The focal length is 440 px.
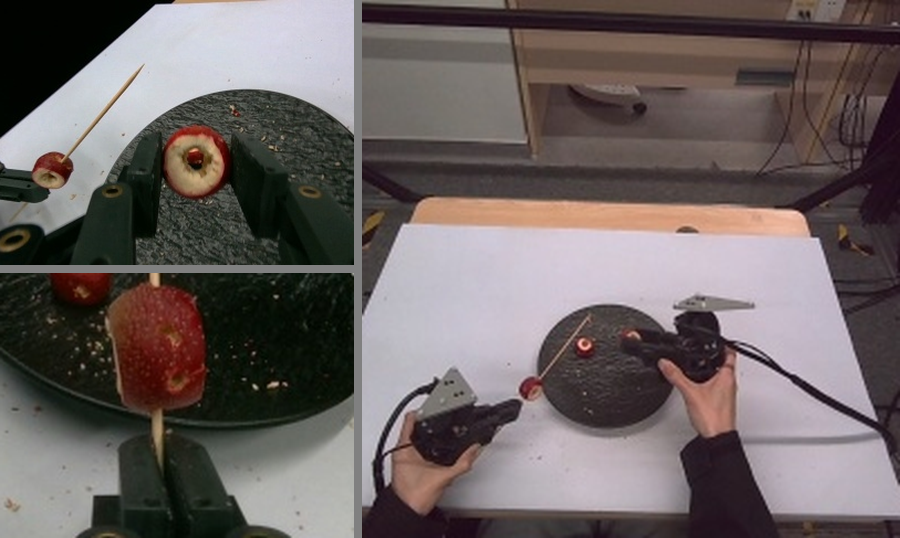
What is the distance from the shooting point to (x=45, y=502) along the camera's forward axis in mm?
147

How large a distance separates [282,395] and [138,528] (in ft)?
0.404

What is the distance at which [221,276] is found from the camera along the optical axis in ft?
0.864

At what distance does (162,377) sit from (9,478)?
93 millimetres

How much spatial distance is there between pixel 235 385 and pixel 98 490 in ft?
0.246

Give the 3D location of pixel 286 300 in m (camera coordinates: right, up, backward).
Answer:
(0.057, 0.056, -0.253)

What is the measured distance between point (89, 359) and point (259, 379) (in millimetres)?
74

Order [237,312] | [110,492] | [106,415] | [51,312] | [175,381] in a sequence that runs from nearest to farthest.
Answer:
[175,381] < [110,492] < [106,415] < [51,312] < [237,312]

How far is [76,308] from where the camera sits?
8.32 inches

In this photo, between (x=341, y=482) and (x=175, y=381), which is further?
(x=341, y=482)

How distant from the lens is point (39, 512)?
143mm

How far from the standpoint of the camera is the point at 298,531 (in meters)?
0.164

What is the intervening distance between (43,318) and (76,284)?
2.4 cm

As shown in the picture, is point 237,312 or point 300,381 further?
point 237,312

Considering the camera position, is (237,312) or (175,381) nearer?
(175,381)

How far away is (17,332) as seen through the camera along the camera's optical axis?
177 millimetres

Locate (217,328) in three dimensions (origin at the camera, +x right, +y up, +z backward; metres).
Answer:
(0.019, 0.038, -0.227)

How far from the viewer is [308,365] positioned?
8.25 inches

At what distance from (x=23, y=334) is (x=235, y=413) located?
0.092m

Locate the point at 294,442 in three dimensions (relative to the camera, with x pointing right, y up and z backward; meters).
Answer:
(0.049, -0.016, -0.196)

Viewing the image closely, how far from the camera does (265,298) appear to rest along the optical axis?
0.832 feet

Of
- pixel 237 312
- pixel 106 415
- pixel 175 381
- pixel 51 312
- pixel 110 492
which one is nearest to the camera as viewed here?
pixel 175 381

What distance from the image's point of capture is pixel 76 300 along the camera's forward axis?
0.210 m
